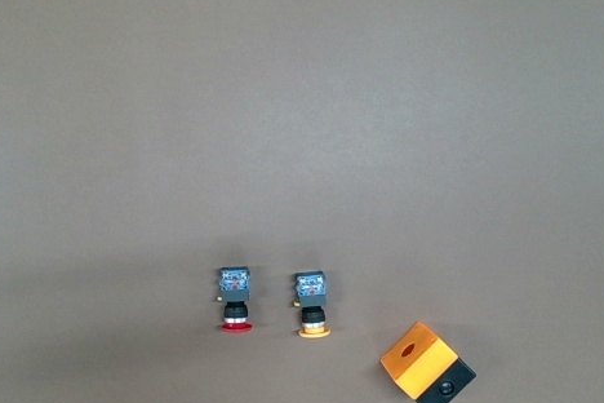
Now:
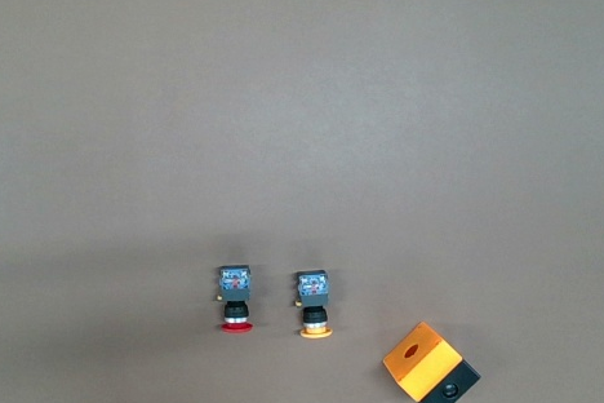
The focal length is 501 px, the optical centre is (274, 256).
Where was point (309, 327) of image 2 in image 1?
[307, 327]
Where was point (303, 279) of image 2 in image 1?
[302, 280]
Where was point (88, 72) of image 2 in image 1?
[91, 79]
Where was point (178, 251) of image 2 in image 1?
[179, 252]
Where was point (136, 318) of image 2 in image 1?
[137, 319]
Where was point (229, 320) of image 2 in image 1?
[228, 321]
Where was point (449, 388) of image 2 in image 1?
[445, 386]
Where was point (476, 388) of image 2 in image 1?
[472, 386]
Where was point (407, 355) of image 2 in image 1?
[404, 354]
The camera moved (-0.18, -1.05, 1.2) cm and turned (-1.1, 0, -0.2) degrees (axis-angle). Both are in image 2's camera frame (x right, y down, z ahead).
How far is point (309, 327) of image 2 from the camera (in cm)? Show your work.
In image 1: (307, 327)
Lens distortion: small
Corrected for the turn = (307, 327) rotated by (1.1, 0, 0.2) degrees = (307, 317)
Parallax in y = 317 - 327 = -10 px
Pixels from centre = 317 - 256 = 61 px
Depth = (focal length · move down - pixels from centre · move ahead) / parallax = (501 · (-1.05) - 61 · 1.2) / (-10) = (-526.05 - 73.2) / (-10) = -599.25 / (-10) = 59.9 cm
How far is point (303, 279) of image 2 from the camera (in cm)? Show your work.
In image 1: (302, 280)
Lens distortion: small
Corrected for the turn = (302, 280) rotated by (1.1, 0, 0.2) degrees = (302, 270)
Parallax in y = 270 - 279 = -9 px, too small to triangulate
Depth ≈ 58.5 cm
